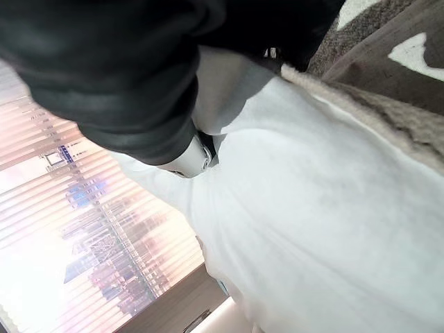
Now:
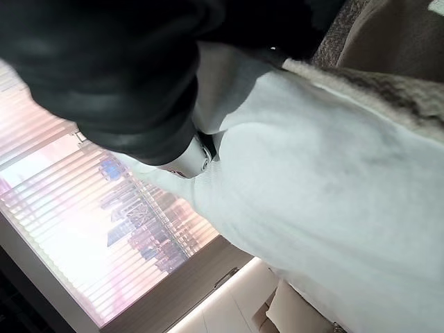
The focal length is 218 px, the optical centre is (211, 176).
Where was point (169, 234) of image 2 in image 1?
[137, 271]
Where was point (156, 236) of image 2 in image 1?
[122, 272]
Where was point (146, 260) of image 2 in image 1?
[108, 300]
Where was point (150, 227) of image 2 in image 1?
[115, 261]
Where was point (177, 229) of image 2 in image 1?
[146, 264]
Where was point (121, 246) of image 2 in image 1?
[79, 283]
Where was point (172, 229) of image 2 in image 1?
[140, 265]
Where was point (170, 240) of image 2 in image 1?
[137, 277]
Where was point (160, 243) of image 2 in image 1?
[126, 280]
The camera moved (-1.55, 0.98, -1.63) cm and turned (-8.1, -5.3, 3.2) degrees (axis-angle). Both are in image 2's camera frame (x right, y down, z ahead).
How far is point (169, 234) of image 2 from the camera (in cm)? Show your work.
Match in image 1: (137, 271)
Lens distortion: small
With the camera's turn undone = (137, 271) rotated by (8.1, 5.3, -3.2) degrees = (166, 237)
Shift in x = 166 - 169 = -3 px, too small to triangulate
Depth: about 148.6 cm
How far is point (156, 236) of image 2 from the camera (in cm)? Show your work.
Match in image 1: (122, 272)
Lens distortion: small
With the camera's turn undone = (122, 272) rotated by (8.1, 5.3, -3.2) degrees = (153, 239)
Shift in x = 153 - 156 = -3 px, too small to triangulate
Depth: about 145.8 cm
